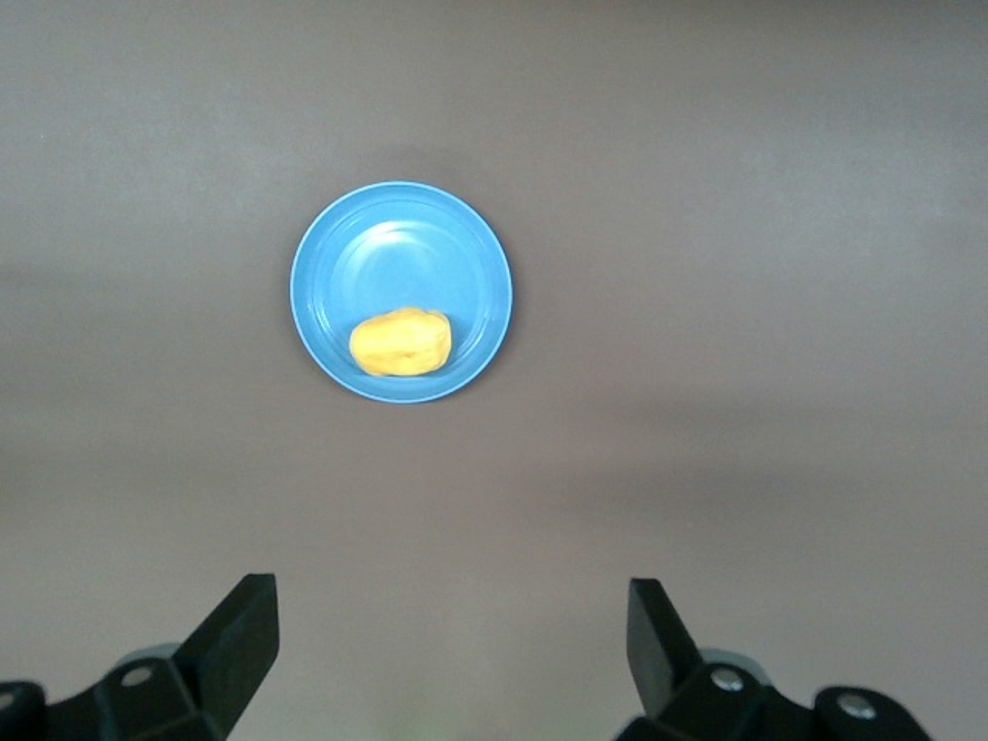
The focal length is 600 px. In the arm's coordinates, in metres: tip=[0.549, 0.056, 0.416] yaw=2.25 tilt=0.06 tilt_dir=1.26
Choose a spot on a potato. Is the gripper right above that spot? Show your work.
Potato: pixel (400, 343)
Spot straight below the gripper: (467, 366)
Offset right in the image ≈ -0.057 m
Offset up in the image ≈ 0.027 m
Image right, in the arm's axes = (cos(yaw), sin(yaw)) = (cos(2.25), sin(2.25)) = (-0.628, 0.778)
Image up, in the arm's axes = (-sin(yaw), cos(yaw)) = (-0.778, -0.628)
Move = offset right × image right + offset up × image up = -0.057 × (-0.628, 0.778) + 0.027 × (-0.778, -0.628) = (0.015, -0.061) m
New position = tip + move = (0.549, 0.056) + (0.015, -0.061) = (0.564, -0.005) m
Length of the move = √(0.015² + (-0.061)²) = 0.063 m
Lined up (within 0.02 m)? 0.063 ≥ 0.02, so no
